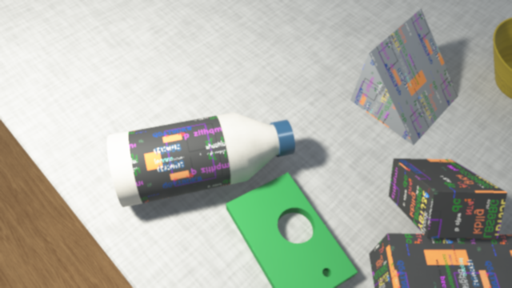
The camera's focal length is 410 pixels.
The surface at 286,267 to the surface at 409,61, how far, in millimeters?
222

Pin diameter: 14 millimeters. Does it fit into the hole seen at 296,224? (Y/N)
Y

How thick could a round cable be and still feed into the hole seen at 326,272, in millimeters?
7

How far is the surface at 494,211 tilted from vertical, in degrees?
42

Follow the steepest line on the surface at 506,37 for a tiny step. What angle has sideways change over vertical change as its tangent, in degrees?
30

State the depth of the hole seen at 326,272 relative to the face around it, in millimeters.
6

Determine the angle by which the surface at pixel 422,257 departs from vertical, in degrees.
90

